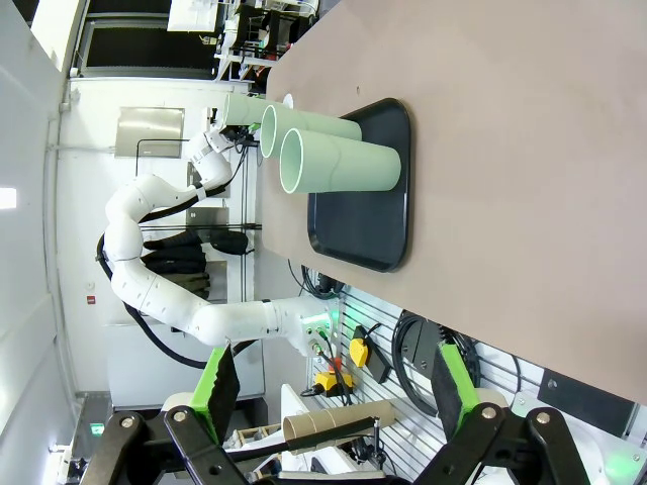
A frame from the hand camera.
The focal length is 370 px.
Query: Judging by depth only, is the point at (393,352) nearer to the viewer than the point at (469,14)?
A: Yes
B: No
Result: B
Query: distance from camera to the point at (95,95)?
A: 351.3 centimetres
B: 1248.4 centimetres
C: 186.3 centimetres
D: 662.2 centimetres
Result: A
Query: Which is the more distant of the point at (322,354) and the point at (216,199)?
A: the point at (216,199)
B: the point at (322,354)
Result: A
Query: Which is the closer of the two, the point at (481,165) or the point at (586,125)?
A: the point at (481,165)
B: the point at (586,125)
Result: B
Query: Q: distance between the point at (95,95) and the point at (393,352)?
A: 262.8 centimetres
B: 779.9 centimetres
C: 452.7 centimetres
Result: C
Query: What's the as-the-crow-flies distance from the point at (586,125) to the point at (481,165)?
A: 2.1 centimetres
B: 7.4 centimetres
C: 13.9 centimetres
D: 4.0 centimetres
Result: C
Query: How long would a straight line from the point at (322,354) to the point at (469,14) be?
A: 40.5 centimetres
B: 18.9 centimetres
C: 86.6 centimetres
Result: C
